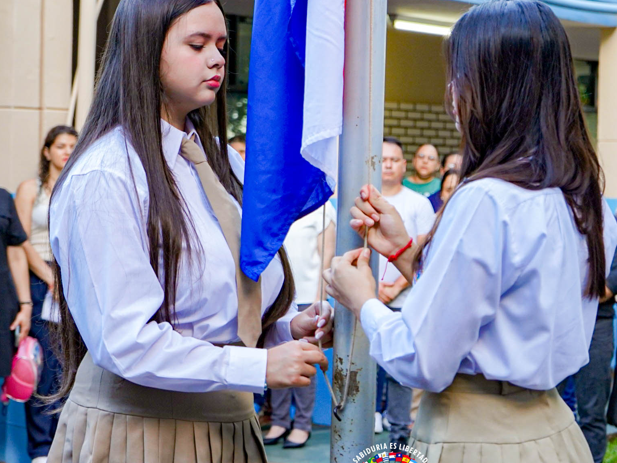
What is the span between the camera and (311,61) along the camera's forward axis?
2730mm

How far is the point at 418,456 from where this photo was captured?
102 inches

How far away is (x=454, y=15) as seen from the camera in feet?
38.3

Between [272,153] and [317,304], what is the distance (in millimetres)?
405

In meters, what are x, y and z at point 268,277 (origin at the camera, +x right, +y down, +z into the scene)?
(-0.10, 0.11, 2.84)

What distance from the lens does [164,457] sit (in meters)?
2.53

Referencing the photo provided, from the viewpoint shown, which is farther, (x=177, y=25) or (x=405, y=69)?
(x=405, y=69)

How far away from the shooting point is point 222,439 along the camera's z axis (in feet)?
8.58

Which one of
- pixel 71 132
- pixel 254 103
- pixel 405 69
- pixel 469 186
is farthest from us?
pixel 405 69

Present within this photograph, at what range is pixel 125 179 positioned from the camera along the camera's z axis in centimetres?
247

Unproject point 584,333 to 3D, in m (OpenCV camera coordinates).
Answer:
(0.63, 0.23, 2.62)

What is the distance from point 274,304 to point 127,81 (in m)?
0.69

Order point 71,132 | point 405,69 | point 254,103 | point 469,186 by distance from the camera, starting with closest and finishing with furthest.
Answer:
point 469,186
point 254,103
point 71,132
point 405,69

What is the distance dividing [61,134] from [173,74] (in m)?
4.31

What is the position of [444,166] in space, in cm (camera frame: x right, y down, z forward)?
(118, -56, 999)

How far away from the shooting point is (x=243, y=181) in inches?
115

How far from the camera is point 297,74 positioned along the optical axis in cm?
286

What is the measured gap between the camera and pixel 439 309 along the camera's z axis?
2372 millimetres

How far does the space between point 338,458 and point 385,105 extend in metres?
12.2

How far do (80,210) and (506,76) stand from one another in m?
0.96

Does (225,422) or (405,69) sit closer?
(225,422)

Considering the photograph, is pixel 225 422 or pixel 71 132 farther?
pixel 71 132

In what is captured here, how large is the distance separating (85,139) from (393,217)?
2.39 feet
